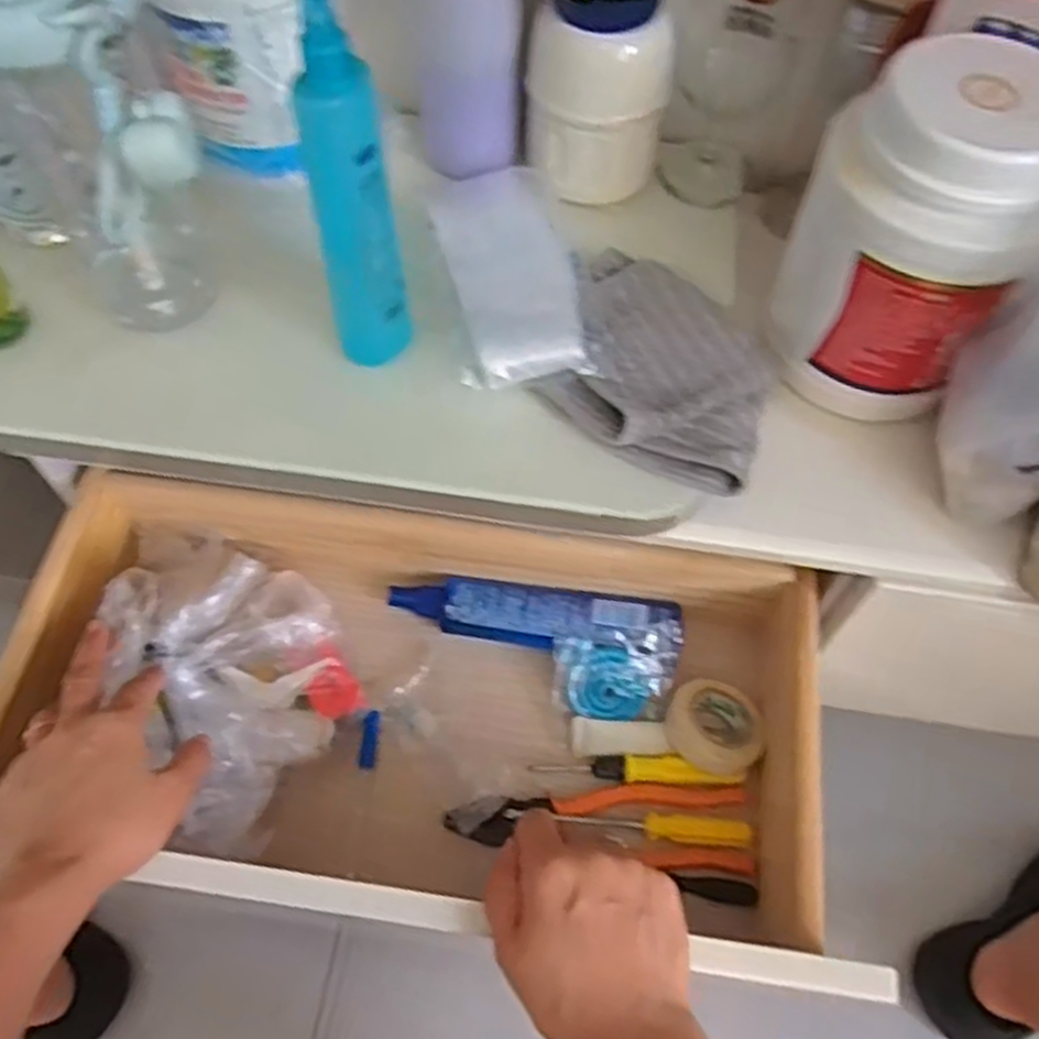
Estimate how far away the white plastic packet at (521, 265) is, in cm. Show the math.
Edge pixels: (478, 176), (546, 376)
True span parallel to the image plane ≈ 13.2 cm
Apparent span = √((546 − 478)² + (376 − 176)²) = 211 px
Focal length ≈ 880 px
Depth = focal length × true span ÷ apparent span = 880 × 13.2 ÷ 211 = 55.1 cm
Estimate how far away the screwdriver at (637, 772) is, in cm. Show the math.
Edge pixels: (528, 765), (746, 779)
True span parallel to the image plane ≈ 14.6 cm
Apparent span = √((746 − 528)² + (779 − 765)²) = 218 px
Depth = focal length × true span ÷ apparent span = 880 × 14.6 ÷ 218 = 58.9 cm
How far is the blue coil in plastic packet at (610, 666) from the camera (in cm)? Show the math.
Edge pixels: (552, 653), (681, 653)
True span parallel to the image plane ≈ 8.9 cm
Apparent span = 681 − 552 = 129 px
Depth = focal length × true span ÷ apparent span = 880 × 8.9 ÷ 129 = 60.7 cm
